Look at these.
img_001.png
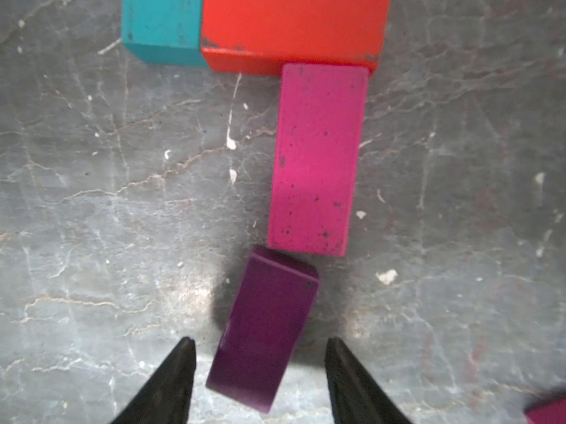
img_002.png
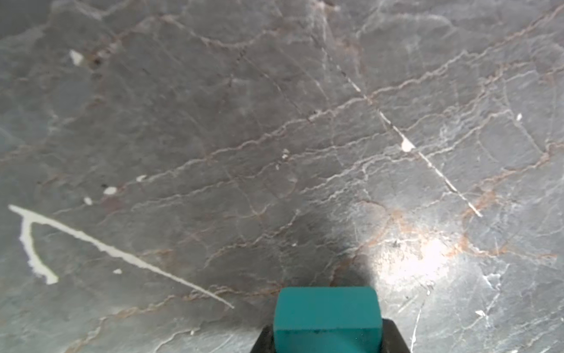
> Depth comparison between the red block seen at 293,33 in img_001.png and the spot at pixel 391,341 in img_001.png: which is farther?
The spot at pixel 391,341 in img_001.png.
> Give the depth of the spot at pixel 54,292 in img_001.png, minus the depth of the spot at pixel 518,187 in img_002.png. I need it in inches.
0.9in.
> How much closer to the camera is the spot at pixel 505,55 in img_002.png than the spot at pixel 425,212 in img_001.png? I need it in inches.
0.9in.
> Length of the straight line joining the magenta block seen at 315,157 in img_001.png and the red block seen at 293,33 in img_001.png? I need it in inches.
Approximately 1.5in.
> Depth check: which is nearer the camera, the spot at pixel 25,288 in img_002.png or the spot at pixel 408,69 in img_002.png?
The spot at pixel 408,69 in img_002.png.
